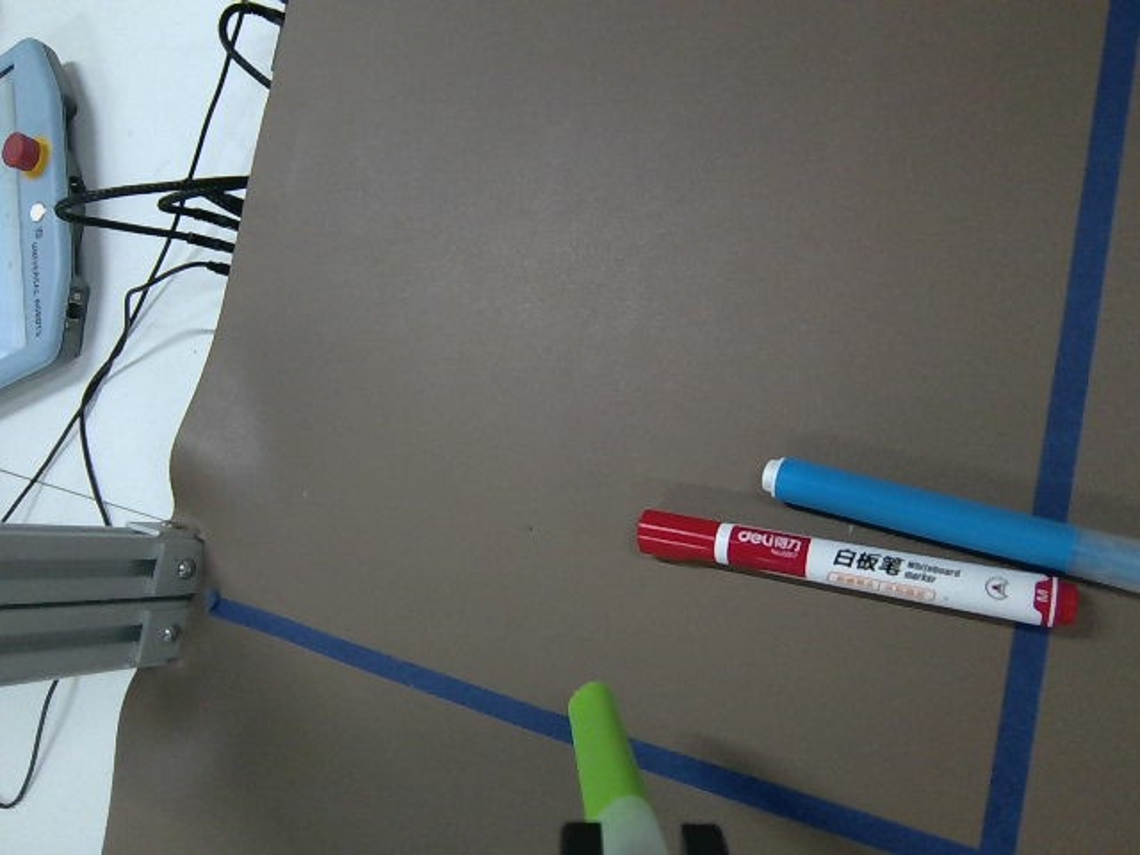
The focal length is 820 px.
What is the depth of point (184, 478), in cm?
43.8
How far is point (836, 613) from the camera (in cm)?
29.0
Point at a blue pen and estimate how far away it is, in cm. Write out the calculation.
Location: (964, 524)
Edge pixels: (948, 544), (959, 500)
Size in pixels = sqrt((959 - 948)^2 + (544 - 500)^2) = 45 px
Real size: about 1.5 cm
Distance from the camera = focal length * real size / size in pixels = 820 * 1.5 / 45 = 27.3 cm
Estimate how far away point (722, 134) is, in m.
0.334
